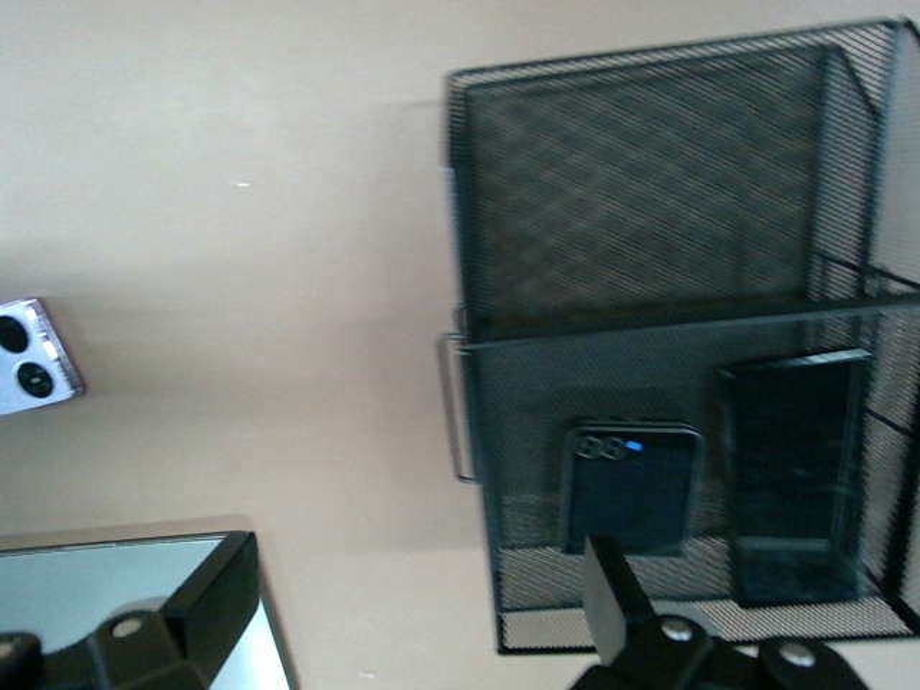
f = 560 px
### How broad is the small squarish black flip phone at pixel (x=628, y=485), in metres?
approx. 0.071 m

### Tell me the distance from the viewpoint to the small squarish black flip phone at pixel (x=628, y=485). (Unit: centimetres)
approx. 30.7 cm

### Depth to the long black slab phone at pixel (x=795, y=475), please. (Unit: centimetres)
approx. 30.1 cm

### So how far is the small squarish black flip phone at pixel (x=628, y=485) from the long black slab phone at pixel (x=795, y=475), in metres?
approx. 0.090 m

